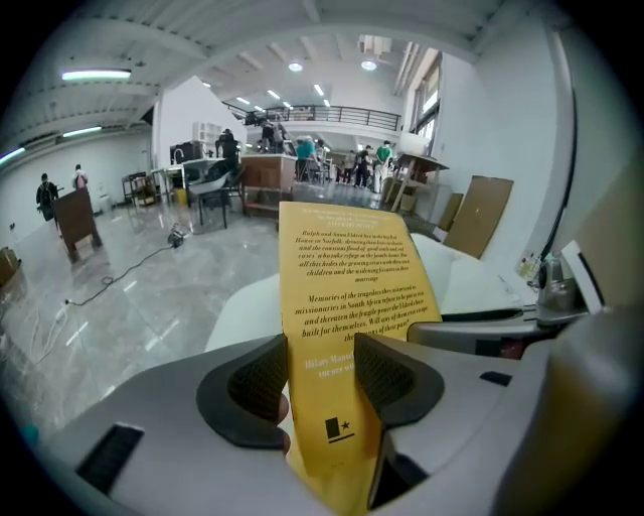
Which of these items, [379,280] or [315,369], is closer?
[315,369]

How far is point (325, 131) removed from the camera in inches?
200.48

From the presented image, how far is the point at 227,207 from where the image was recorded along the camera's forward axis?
2.08 metres

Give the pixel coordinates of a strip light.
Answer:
(96,75)

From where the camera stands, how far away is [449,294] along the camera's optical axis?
1.143 feet

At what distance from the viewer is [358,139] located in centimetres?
511.8

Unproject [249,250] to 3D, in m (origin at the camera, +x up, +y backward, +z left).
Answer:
(0.077, -1.181, 0.586)

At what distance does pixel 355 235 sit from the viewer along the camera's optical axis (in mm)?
146

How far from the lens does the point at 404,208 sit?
243.4cm

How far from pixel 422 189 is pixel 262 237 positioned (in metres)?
2.48

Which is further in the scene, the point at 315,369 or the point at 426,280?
the point at 426,280

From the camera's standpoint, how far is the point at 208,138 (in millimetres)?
3409

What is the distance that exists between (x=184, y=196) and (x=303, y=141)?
3236mm

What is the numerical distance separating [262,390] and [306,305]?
58mm

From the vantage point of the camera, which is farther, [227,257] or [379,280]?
[227,257]

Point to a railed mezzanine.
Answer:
(322, 111)

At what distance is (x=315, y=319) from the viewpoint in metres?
0.10

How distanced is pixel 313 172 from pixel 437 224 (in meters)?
3.49

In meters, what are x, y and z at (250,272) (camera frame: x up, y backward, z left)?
(-0.085, -0.951, 0.465)
